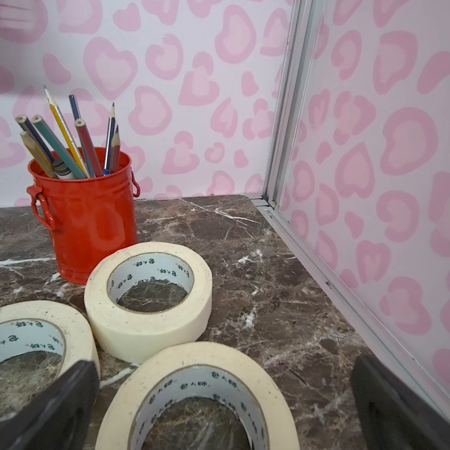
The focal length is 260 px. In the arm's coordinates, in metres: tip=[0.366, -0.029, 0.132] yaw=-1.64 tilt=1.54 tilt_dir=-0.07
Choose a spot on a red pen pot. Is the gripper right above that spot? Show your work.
Red pen pot: at (88, 208)
Where the gripper would land: below the picture
Offset right in the picture ≈ -0.122 m
Offset up in the picture ≈ 0.161 m
Picture right, in the arm's axes = (cos(yaw), sin(yaw)) = (cos(-1.64), sin(-1.64)) = (-0.069, -0.998)
Picture up, in the arm's axes = (-sin(yaw), cos(yaw)) = (0.998, -0.069)
Move = offset right × picture right + offset up × picture up = -0.122 × (-0.069, -0.998) + 0.161 × (0.998, -0.069) = (0.169, 0.111) m
Target = tip + move = (0.366, -0.029) + (0.169, 0.111) = (0.535, 0.082) m
Distance to move = √(0.169² + 0.111²) = 0.202 m
Lined up (within 0.02 m)? 0.202 ≥ 0.02, so no
